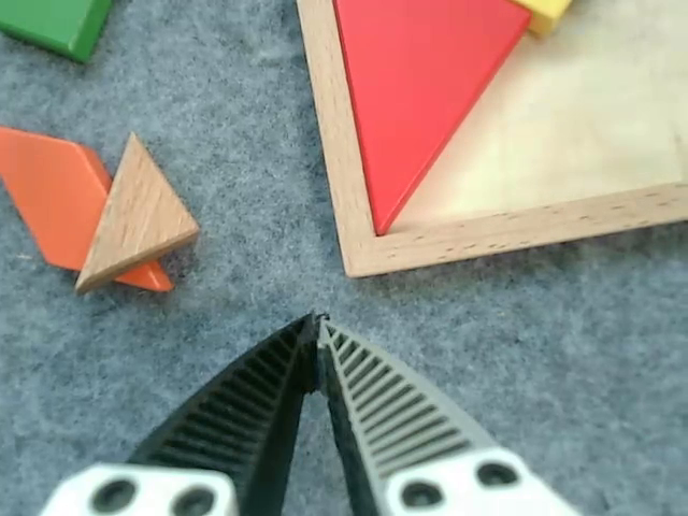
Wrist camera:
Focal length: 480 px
The spot at (521, 286) is at a depth of 128 millimeters.
The actual distance between the spot at (232, 175) and the spot at (217, 184) is close to 5 millimeters.
The camera depth at the spot at (223, 109) is 142 millimeters.
